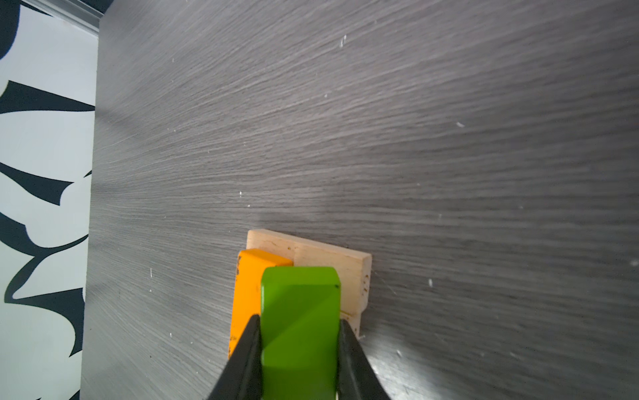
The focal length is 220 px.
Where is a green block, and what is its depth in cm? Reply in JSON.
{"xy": [300, 290], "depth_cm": 7.9}
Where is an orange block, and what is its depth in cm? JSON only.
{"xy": [256, 260], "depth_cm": 11.4}
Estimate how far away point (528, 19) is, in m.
0.081
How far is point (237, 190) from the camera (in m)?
0.163
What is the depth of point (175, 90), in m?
0.227
